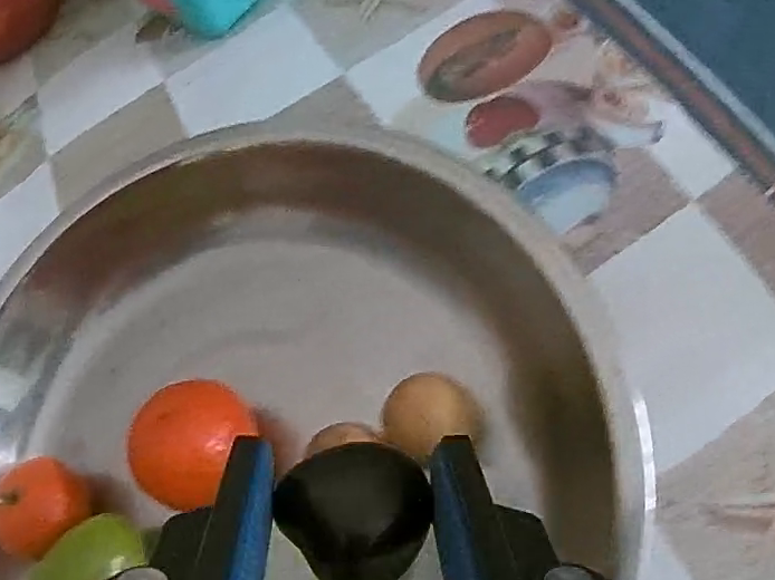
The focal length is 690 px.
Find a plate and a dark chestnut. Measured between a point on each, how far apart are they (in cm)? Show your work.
Plate: at (326, 229), depth ≈ 22.2 cm
Dark chestnut: at (354, 519), depth ≈ 11.3 cm
Offset in the image plane ≈ 5.8 cm
Depth offset = 22.2 - 11.3 = 10.9 cm
Distance = sqrt(offset in the image plane^2 + depth offset^2) = sqrt(5.8^2 + 10.9^2) = 12.3 cm
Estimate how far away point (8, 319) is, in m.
0.227
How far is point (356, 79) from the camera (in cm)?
25.2
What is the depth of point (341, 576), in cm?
11.3
